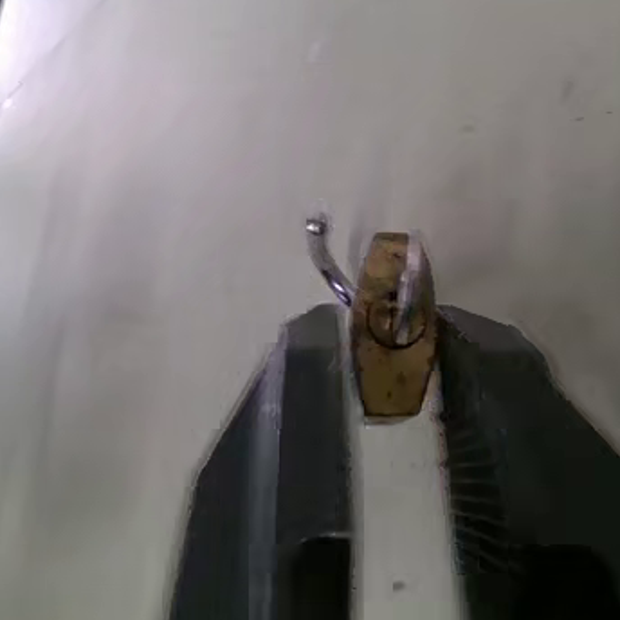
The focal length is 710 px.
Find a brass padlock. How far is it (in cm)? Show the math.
Pixel: (390, 366)
Opposite edges: (350, 320), (434, 292)
Size in pixels = √((434 − 350)² + (320 − 292)²) = 89 px
Physical size ≈ 1.2 cm
Depth = focal length × physical size ÷ size in pixels = 710 × 1.2 ÷ 89 = 9.6 cm
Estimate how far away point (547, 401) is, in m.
0.073
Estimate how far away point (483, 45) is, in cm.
13.9
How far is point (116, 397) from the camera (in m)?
0.233
